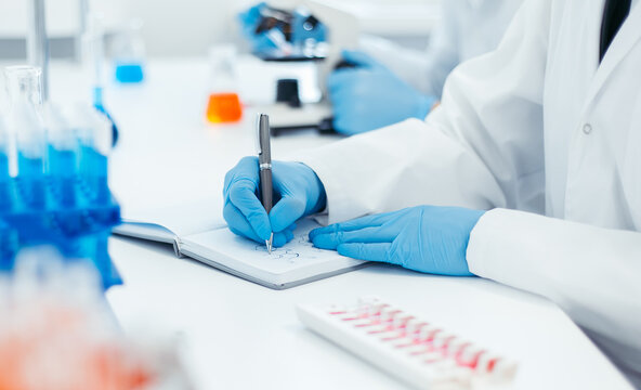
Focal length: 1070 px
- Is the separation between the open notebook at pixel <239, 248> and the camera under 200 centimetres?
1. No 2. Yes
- 2. Yes
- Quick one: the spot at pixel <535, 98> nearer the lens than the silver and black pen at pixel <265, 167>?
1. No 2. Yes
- 1. No
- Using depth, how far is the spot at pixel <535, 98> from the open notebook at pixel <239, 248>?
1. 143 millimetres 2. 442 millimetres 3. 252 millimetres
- 2. 442 millimetres
